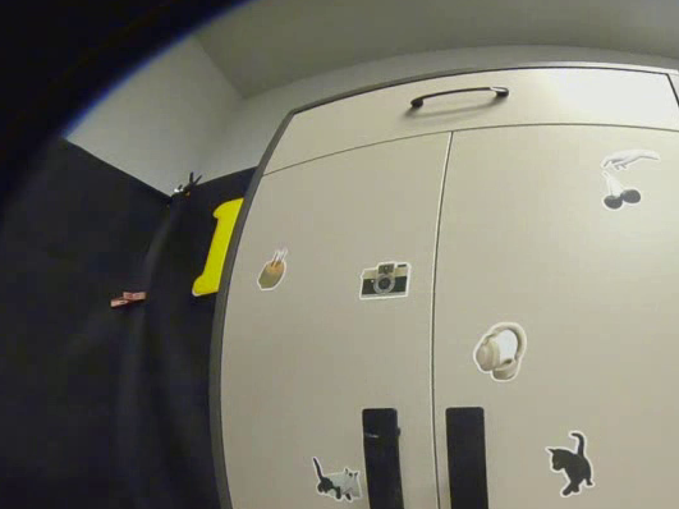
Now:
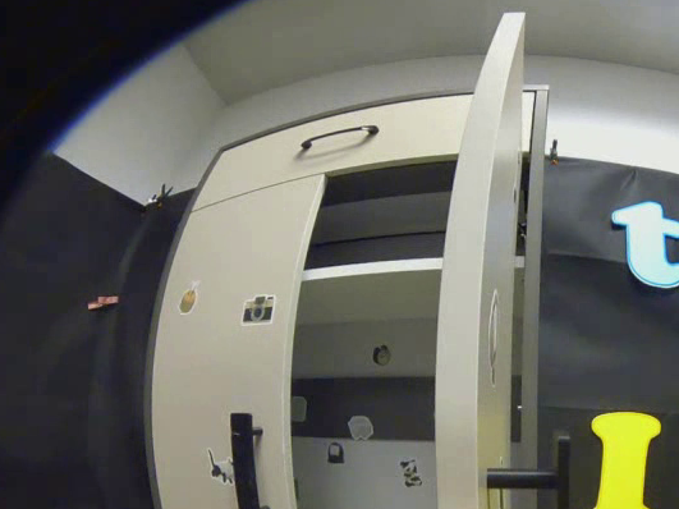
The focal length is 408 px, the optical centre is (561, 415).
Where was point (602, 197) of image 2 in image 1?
hidden
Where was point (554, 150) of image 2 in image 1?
hidden
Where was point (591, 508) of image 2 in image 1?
out of view
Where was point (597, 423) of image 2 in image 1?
out of view
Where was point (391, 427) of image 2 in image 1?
hidden
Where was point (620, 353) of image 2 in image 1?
out of view
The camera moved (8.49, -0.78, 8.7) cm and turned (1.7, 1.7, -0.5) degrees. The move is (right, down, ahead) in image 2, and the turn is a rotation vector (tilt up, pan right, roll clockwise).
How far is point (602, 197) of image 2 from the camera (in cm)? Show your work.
In image 1: hidden, so can't triangulate
Depth ≈ 93.1 cm
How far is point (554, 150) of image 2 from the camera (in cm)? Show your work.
In image 1: hidden, so can't triangulate
Depth ≈ 92.4 cm
